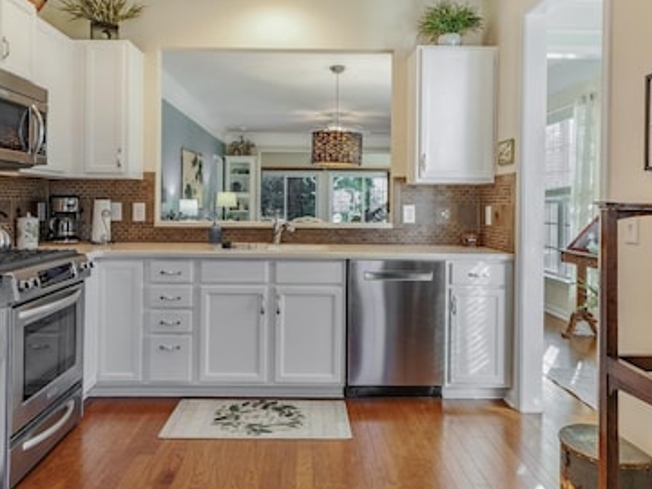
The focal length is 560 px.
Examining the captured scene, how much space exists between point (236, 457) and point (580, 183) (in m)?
4.62

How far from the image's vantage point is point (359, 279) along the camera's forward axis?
343 cm

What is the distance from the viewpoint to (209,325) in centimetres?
342

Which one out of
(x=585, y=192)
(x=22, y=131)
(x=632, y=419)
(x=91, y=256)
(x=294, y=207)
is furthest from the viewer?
(x=294, y=207)

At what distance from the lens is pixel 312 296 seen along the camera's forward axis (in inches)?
135

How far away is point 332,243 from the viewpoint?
4098 millimetres

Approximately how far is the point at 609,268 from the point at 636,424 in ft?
3.03

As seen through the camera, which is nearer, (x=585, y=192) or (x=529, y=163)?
(x=529, y=163)

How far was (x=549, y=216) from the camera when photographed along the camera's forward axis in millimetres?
6519

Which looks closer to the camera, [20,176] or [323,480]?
[323,480]

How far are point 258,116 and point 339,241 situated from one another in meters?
4.01

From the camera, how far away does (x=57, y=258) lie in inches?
106

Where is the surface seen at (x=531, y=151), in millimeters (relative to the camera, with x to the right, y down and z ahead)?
(1210, -560, 3316)

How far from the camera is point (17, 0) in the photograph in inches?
107

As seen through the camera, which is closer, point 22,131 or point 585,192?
point 22,131

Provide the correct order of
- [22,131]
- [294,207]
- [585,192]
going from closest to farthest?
1. [22,131]
2. [585,192]
3. [294,207]

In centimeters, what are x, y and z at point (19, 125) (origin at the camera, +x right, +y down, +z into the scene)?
(-151, -59, 263)

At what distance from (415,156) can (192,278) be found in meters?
1.66

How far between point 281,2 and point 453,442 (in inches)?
119

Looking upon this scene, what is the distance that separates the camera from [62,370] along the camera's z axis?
283cm

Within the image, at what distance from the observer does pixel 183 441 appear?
9.48 ft

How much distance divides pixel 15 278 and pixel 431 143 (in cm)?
258

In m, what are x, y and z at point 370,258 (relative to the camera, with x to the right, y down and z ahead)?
(0.26, 0.07, 3.41)
